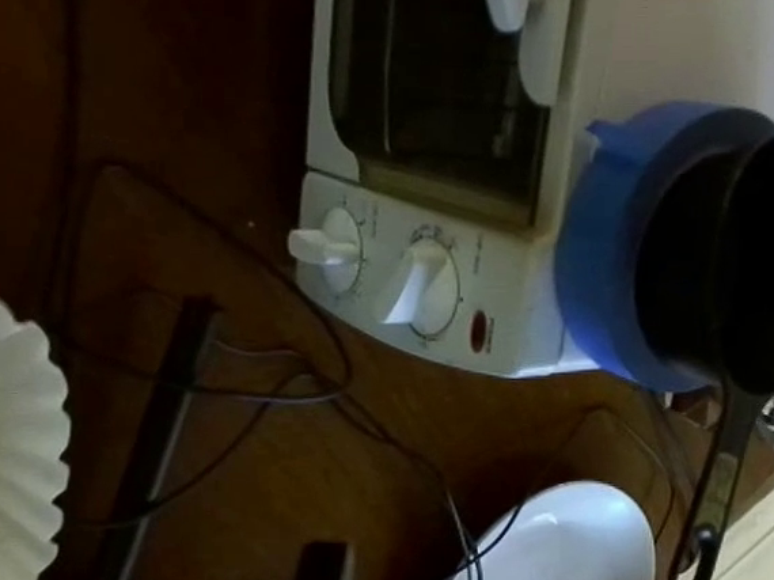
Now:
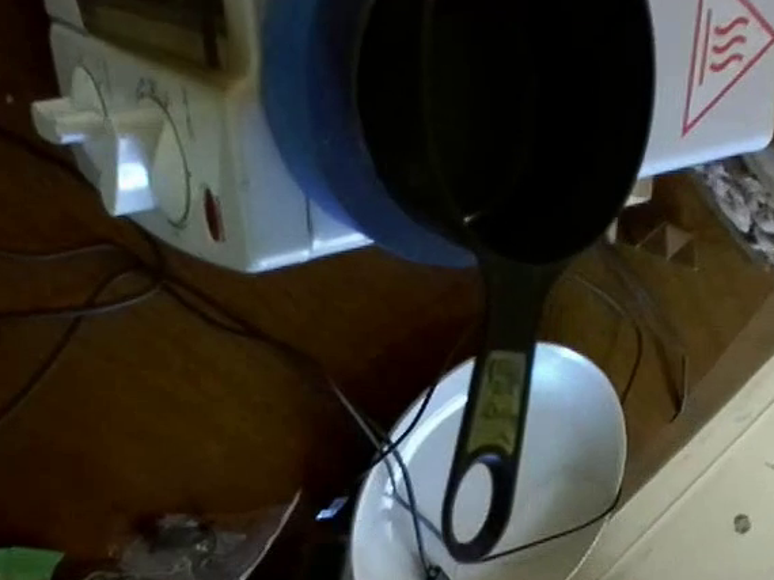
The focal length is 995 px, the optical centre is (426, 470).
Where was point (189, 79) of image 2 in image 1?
[489, 230]
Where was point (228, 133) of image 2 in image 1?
[525, 273]
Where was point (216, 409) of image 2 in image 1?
[338, 504]
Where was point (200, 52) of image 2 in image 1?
[508, 212]
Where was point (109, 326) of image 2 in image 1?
[275, 419]
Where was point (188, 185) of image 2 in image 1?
[456, 308]
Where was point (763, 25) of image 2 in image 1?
out of view
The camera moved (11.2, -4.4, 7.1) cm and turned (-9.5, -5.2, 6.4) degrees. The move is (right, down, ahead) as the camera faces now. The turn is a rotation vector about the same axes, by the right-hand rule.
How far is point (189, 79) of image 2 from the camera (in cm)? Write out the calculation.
Match in image 1: (489, 230)
Lens distortion: small
With the camera's turn undone = (489, 230) rotated by (9.5, 5.2, -6.4) degrees = (548, 32)
Shift in x = 548 - 189 = 359 px
Pixels from centre = 548 - 426 = 122 px
Depth = (focal length · move right - pixels from centre · move ahead) / shift = (995 · 11.2 - 122 · 7.1) / 359 = (11144 - 866.2) / 359 = 10277.8 / 359 = 28.6 cm
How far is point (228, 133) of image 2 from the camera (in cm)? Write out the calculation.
Match in image 1: (525, 273)
Lens distortion: small
With the camera's turn undone = (525, 273) rotated by (9.5, 5.2, -6.4) degrees = (591, 75)
Shift in x = 591 - 228 = 363 px
Pixels from centre = 591 - 426 = 165 px
Depth = (focal length · move right - pixels from centre · move ahead) / shift = (995 · 11.2 - 165 · 7.1) / 363 = (11144 - 1171.5) / 363 = 9972.5 / 363 = 27.5 cm
